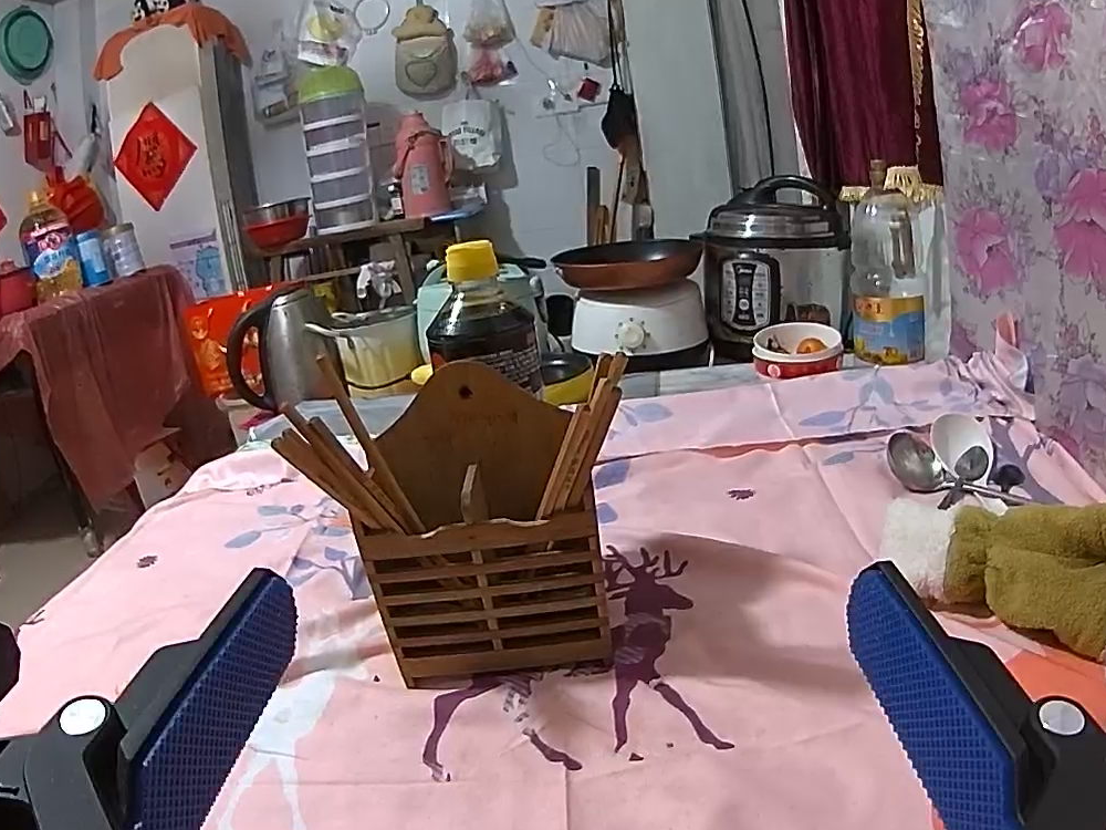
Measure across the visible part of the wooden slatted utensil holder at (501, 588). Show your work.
Actual size ≈ 14.3 cm
Edges: (354, 528), (594, 515)
Size in pixels = √((594 - 354)² + (528 - 515)²) = 240 px
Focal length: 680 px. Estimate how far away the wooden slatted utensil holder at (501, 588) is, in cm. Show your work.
Distance = focal length · actual size / size in pixels = 680 · 14.3 / 240 = 40.5 cm
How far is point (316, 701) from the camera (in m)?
0.395
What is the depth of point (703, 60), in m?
2.221
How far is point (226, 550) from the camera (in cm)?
60.4
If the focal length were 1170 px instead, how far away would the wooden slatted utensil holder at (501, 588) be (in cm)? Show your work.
Distance = focal length · actual size / size in pixels = 1170 · 14.3 / 240 = 69.7 cm
